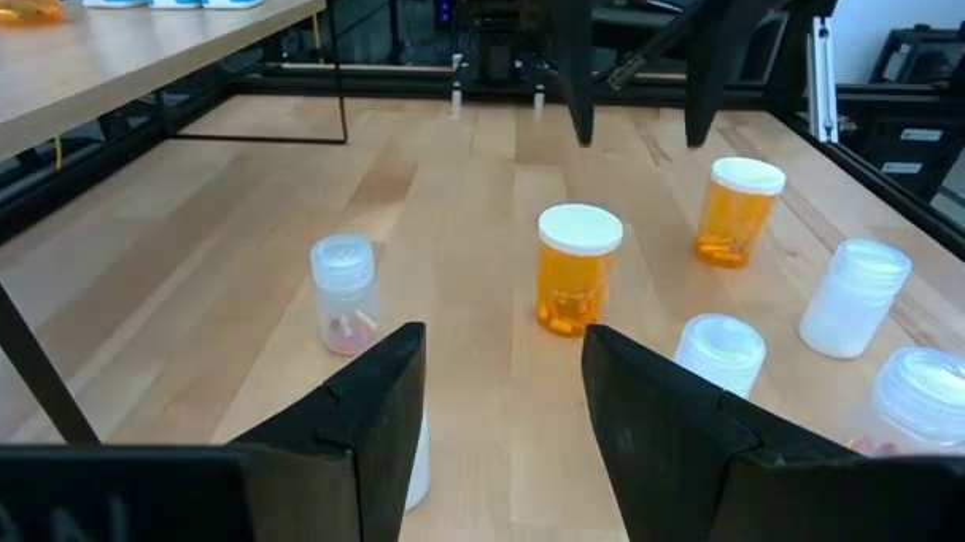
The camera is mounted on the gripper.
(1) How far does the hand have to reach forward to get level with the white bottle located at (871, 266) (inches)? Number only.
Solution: 5.8
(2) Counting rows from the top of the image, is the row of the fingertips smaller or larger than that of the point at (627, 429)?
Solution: smaller
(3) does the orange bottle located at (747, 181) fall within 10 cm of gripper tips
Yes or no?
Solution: no
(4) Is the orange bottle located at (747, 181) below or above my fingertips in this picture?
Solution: above
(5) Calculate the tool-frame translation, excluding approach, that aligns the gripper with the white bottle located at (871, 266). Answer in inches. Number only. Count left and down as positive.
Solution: -7.8, 1.4
